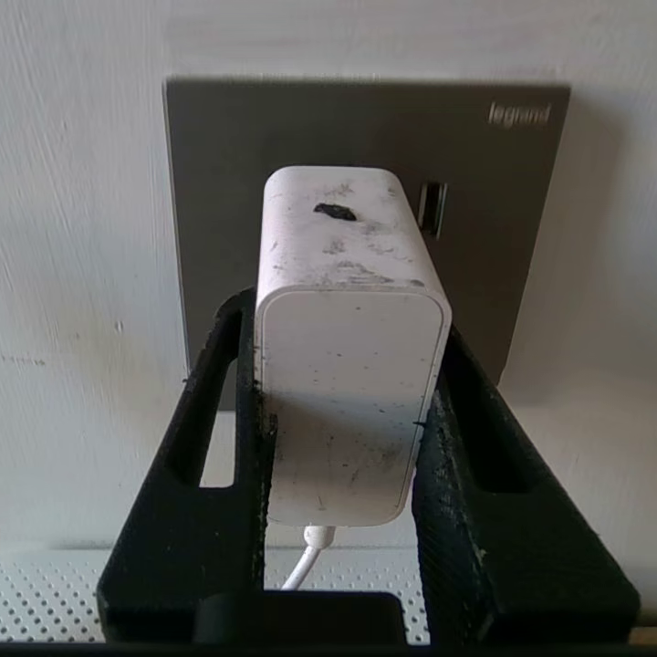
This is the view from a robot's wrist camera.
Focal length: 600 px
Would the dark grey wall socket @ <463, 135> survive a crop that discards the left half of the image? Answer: yes
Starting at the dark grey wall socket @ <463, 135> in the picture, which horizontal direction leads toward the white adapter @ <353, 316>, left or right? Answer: left
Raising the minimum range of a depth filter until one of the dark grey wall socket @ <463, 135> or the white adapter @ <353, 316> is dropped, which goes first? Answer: the white adapter
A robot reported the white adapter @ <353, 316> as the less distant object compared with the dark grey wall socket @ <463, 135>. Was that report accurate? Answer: yes
